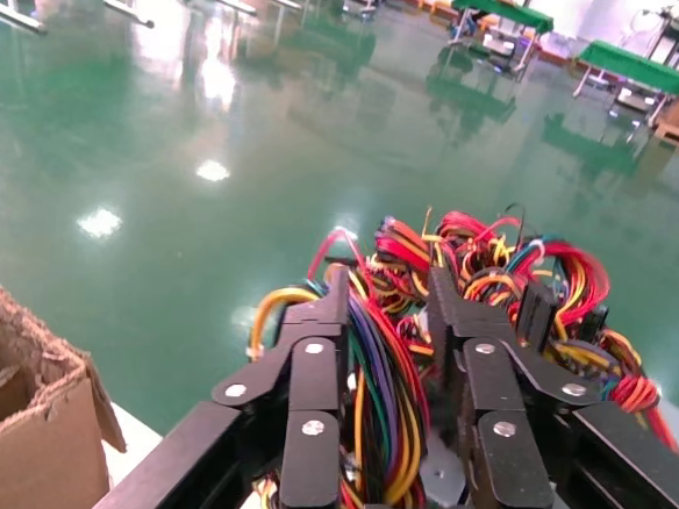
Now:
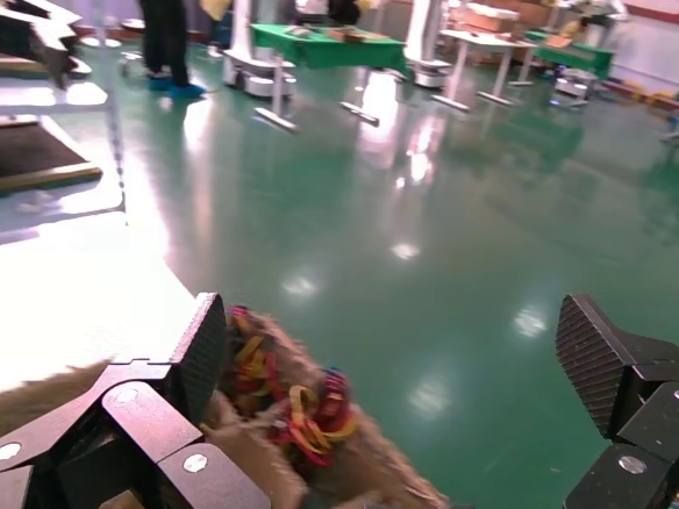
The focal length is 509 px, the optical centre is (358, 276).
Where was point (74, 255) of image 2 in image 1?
out of view
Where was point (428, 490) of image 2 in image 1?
[65, 350]
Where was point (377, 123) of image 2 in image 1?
[151, 26]
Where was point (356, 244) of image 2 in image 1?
[138, 161]
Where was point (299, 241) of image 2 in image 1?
[66, 161]
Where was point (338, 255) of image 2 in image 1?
[117, 173]
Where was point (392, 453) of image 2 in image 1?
[25, 321]
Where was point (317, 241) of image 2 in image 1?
[90, 160]
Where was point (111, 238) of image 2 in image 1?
out of view
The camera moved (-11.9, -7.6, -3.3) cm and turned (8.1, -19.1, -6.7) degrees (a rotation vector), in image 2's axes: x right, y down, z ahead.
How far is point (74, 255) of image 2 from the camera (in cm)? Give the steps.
In image 1: out of view, so can't triangulate
Estimated depth ≈ 96.7 cm
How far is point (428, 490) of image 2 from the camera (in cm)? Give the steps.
In image 1: (65, 350)
Lens distortion: small
Without the rotation = (65, 350) rotated by (-8.1, 19.1, 6.7) degrees = (247, 390)
Disparity in x = 247 − 428 = -181 px
Pixels from centre = 247 − 358 = -111 px
Depth = (focal length × move right − pixels from centre × move ahead) / disparity = (509 × (-11.9) − (-111) × (-3.3)) / (-181) = (-6057.1 − 366.3) / (-181) = -6423.4 / (-181) = 35.5 cm
